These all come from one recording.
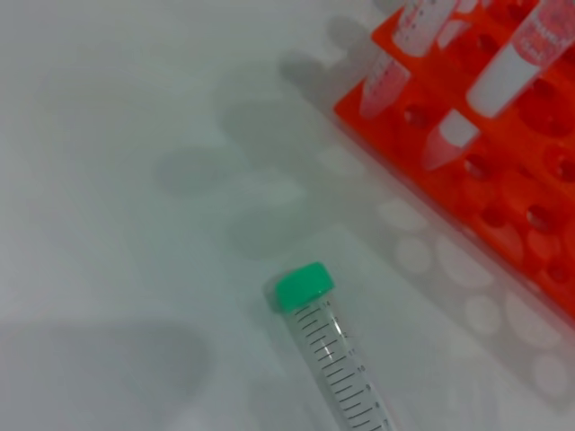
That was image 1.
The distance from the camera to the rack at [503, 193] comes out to 25.3 cm.
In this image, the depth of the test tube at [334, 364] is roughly 20.1 cm.
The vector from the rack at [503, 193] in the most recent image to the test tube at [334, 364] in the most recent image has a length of 11.7 cm.
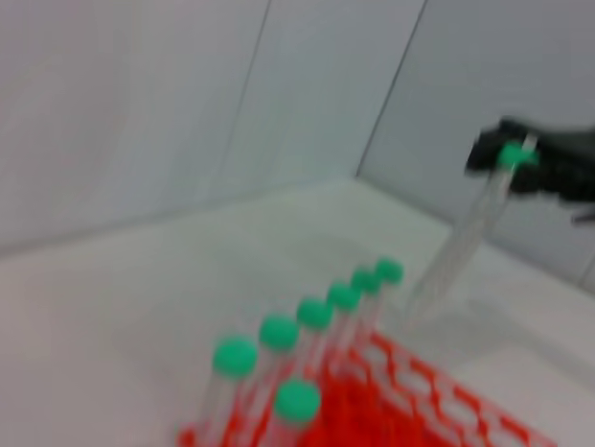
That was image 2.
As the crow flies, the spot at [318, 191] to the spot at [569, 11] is 41.7 cm.
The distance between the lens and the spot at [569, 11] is 79.8 cm.
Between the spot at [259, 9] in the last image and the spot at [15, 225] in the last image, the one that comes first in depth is the spot at [15, 225] in the last image.
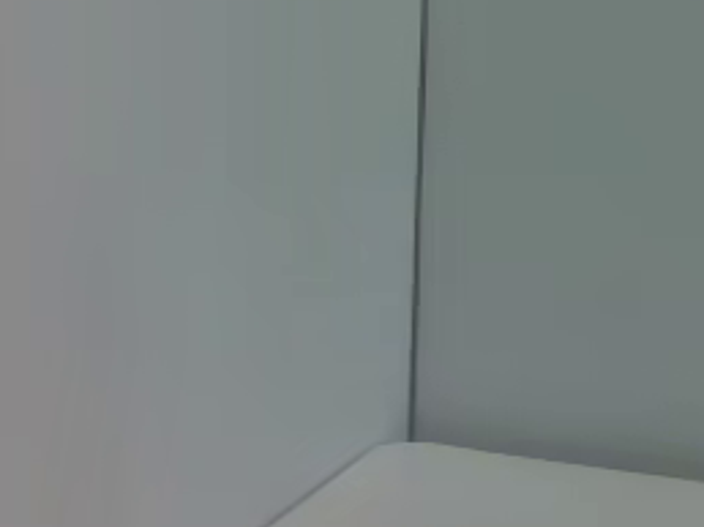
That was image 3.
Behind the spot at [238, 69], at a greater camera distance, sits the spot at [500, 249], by 17.7 cm.
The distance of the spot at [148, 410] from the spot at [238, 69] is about 14.0 cm.
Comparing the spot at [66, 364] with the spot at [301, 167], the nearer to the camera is the spot at [66, 364].
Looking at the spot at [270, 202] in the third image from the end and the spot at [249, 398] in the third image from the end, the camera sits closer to the spot at [249, 398] in the third image from the end.
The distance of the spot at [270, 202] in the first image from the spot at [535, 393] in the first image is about 13.3 cm.
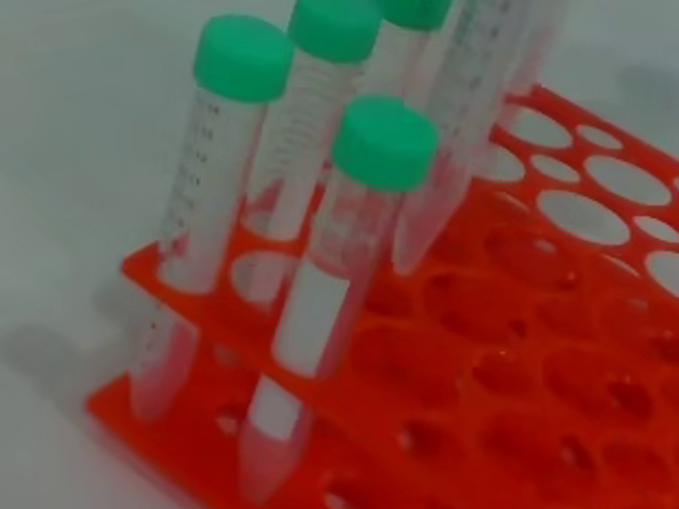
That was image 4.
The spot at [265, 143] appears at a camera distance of 33.3 cm.
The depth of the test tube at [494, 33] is 33.0 cm.
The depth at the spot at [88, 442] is 34.1 cm.
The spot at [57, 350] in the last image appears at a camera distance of 36.5 cm.
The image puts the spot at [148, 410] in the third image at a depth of 65.7 cm.
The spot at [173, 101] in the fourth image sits 49.1 cm from the camera.
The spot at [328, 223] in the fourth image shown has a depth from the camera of 28.7 cm.
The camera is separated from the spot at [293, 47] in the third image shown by 72.2 cm.
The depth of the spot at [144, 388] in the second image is 40.3 cm.
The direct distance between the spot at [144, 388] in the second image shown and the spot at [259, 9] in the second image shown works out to 38.4 cm.
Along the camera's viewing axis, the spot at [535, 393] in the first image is 22.4 cm out.
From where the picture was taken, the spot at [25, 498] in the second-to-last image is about 59.3 cm away.
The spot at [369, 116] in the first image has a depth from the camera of 24.9 cm.
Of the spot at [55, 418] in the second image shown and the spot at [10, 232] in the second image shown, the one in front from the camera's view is the spot at [55, 418] in the second image shown.
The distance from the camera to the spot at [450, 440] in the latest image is 30.5 cm.
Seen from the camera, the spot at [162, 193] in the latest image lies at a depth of 44.2 cm.
